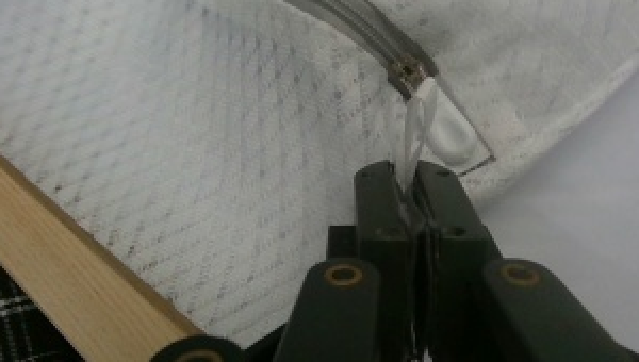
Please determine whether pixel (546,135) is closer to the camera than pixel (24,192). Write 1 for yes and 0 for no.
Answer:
1
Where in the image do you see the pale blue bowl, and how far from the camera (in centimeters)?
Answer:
I don't see the pale blue bowl anywhere in the frame.
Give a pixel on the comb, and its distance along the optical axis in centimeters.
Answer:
I can't tell, because I don't see any comb.
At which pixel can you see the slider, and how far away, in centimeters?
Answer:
(401,77), 12.7 centimetres
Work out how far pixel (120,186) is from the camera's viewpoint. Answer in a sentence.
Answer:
Looking through the camera, pixel (120,186) is about 14.8 centimetres away.
